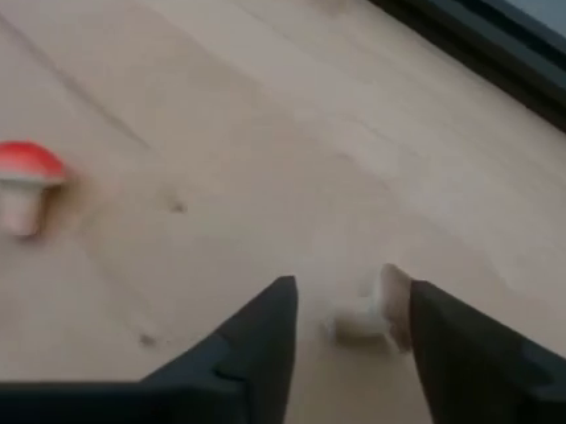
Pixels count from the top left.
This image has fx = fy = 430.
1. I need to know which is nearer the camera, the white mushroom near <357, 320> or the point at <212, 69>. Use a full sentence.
Checking the white mushroom near <357, 320> against the point at <212, 69>, the one with less depth is the white mushroom near <357, 320>.
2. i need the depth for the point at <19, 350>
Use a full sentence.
The z-distance from the camera to the point at <19, 350> is 0.164 meters.
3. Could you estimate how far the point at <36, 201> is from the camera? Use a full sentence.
The range from the camera to the point at <36, 201> is 0.175 meters.
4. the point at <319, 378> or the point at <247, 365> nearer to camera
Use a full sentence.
Looking at the point at <319, 378> and the point at <247, 365>, the camera sits closer to the point at <247, 365>.
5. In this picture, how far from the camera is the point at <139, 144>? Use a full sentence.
In this image, the depth of the point at <139, 144> is roughly 0.183 meters.
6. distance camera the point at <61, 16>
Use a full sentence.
The camera sees the point at <61, 16> at a depth of 0.207 meters.
